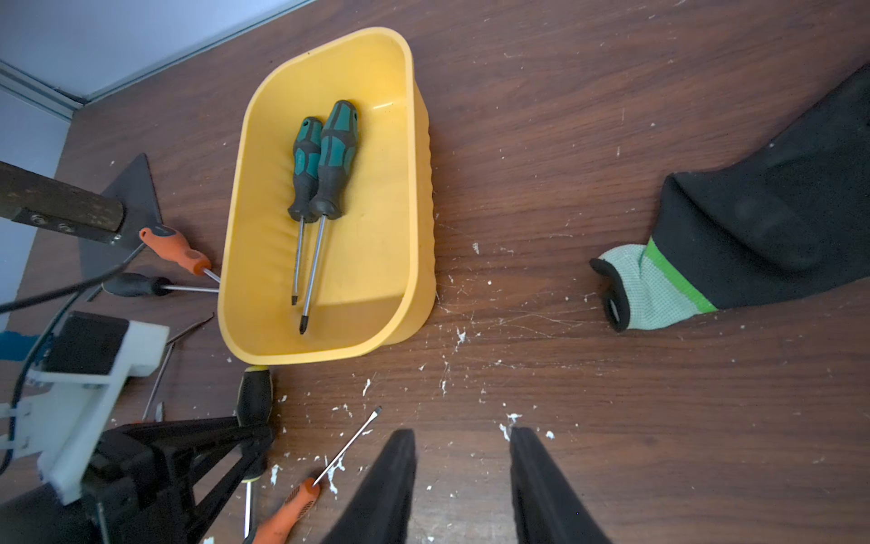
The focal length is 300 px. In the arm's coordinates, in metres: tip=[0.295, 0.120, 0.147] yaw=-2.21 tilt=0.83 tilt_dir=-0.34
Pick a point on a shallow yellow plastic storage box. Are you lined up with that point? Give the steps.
Shallow yellow plastic storage box: pixel (373, 303)
Going straight down, the gripper lands at: (517, 413)
Offset right in the picture ≈ -0.118 m
Offset up in the picture ≈ 0.080 m
Picture right, in the arm's axes = (cos(yaw), sin(yaw)) = (cos(-2.21), sin(-2.21)) = (-0.597, -0.803)
Picture up, in the arm's axes = (-sin(yaw), cos(yaw)) = (0.803, -0.597)
Move = offset right × picture right + offset up × picture up = -0.118 × (-0.597, -0.803) + 0.080 × (0.803, -0.597) = (0.135, 0.047) m
Goal = tip + move = (0.295, 0.120) + (0.135, 0.047) = (0.430, 0.167) m
Distance to move = √(0.135² + 0.047²) = 0.143 m
Lined up (within 0.02 m)? 0.143 ≥ 0.02, so no
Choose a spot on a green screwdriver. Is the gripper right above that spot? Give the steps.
Green screwdriver: pixel (340, 129)
Going straight down, the gripper lands at: (517, 413)
Offset right in the picture ≈ -0.144 m
Offset up in the picture ≈ 0.228 m
Picture right, in the arm's axes = (cos(yaw), sin(yaw)) = (cos(-2.21), sin(-2.21)) = (-0.597, -0.803)
Picture up, in the arm's axes = (-sin(yaw), cos(yaw)) = (0.803, -0.597)
Move = offset right × picture right + offset up × picture up = -0.144 × (-0.597, -0.803) + 0.228 × (0.803, -0.597) = (0.269, -0.020) m
Goal = tip + move = (0.295, 0.120) + (0.269, -0.020) = (0.564, 0.100) m
Distance to move = √(0.269² + (-0.020)²) = 0.270 m
Lined up (within 0.02 m)? 0.270 ≥ 0.02, so no
